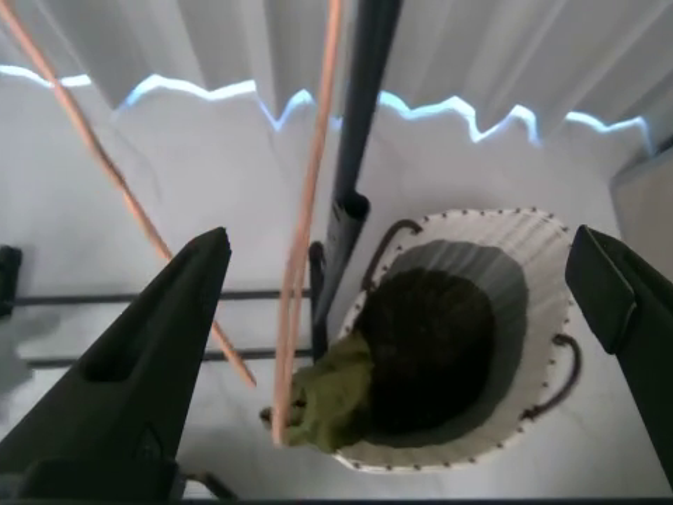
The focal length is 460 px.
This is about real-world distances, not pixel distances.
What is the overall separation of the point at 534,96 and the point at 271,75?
2.305 feet

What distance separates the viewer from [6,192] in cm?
115.8

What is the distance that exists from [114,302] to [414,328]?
2.355 feet

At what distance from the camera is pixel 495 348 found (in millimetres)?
962

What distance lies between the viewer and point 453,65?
112.8cm

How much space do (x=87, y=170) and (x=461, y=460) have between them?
1.107m

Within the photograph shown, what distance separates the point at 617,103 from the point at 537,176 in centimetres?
29.5

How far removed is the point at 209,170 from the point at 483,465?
3.302ft

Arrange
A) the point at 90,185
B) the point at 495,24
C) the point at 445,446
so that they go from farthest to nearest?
the point at 90,185, the point at 495,24, the point at 445,446

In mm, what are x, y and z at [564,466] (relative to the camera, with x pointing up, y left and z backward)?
(-524, -558, -1064)

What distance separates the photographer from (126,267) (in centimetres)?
112.7

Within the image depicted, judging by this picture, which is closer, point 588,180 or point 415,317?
point 415,317

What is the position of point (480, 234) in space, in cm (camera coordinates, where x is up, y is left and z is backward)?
(3.3, -27.5, -84.7)

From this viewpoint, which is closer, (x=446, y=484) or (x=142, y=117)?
(x=446, y=484)

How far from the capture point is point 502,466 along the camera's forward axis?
3.459 ft

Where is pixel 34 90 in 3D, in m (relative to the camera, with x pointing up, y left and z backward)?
(0.429, 0.797, -1.240)

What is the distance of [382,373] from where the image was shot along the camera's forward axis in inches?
42.42

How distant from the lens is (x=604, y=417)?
3.629 feet

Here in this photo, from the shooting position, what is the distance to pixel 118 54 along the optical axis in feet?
3.665

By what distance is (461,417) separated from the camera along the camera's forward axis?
87.1 cm

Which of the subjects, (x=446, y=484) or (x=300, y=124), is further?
(x=300, y=124)

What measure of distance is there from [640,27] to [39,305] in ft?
4.815

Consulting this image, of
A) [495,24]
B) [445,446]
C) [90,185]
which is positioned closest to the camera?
[445,446]
